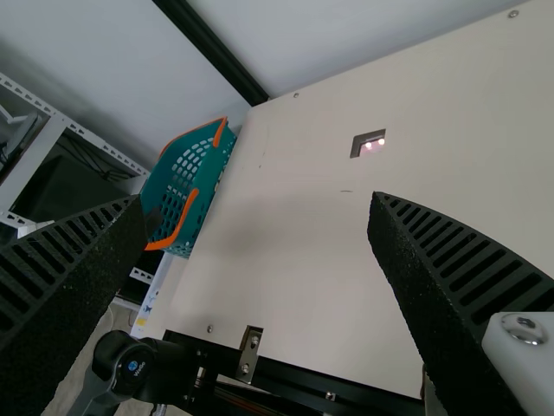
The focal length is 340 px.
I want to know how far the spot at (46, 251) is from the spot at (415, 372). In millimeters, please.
405
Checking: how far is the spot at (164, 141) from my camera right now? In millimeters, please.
1341
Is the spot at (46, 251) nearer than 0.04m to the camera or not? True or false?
false
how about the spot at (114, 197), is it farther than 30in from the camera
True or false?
true
